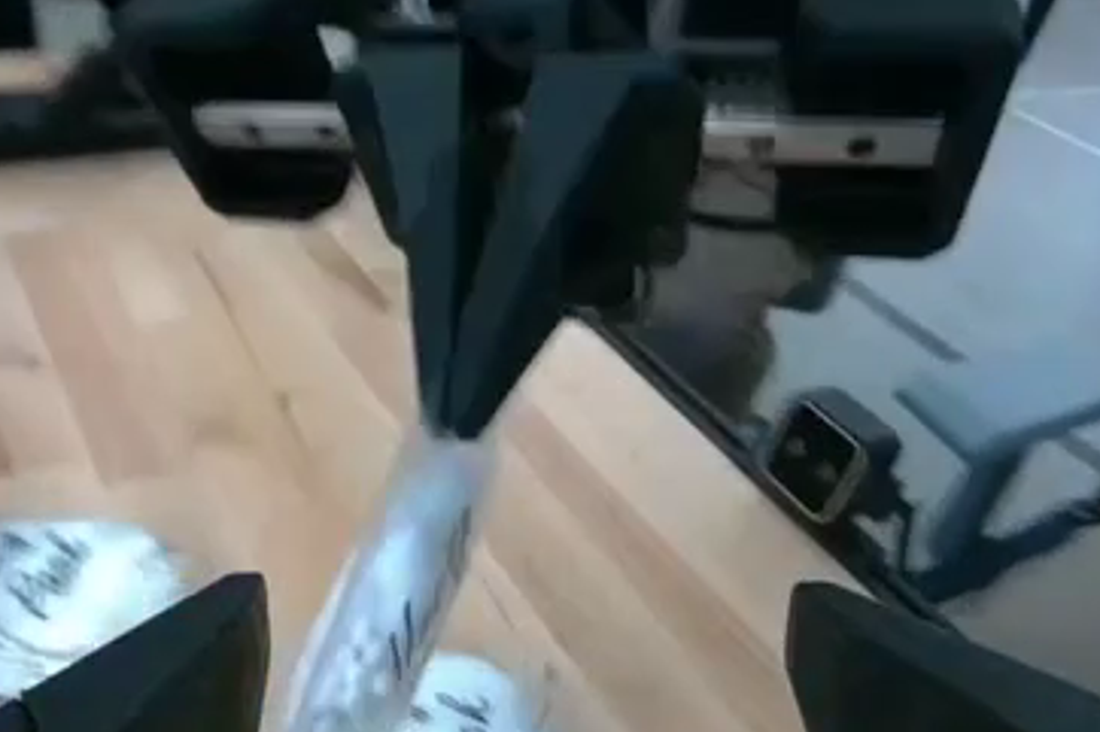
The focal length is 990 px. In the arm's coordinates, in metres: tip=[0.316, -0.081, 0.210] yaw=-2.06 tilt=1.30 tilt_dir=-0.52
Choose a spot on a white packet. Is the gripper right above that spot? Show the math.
White packet: at (53, 584)
Going straight down, the gripper lands: below the picture
Gap right in the picture ~ -0.127 m
Gap up in the picture ~ 0.165 m
Picture right, in the arm's axes = (cos(yaw), sin(yaw)) = (cos(-2.06), sin(-2.06)) = (-0.470, -0.883)
Picture up, in the arm's axes = (-sin(yaw), cos(yaw)) = (0.883, -0.470)
Move = gap right * picture right + gap up * picture up = -0.127 * (-0.470, -0.883) + 0.165 * (0.883, -0.470) = (0.205, 0.035) m
Target = tip + move = (0.316, -0.081) + (0.205, 0.035) = (0.521, -0.046) m
Length of the move = sqrt(0.205**2 + 0.035**2) = 0.208 m
Lined up (within 0.02 m)? 0.208 >= 0.02, so no
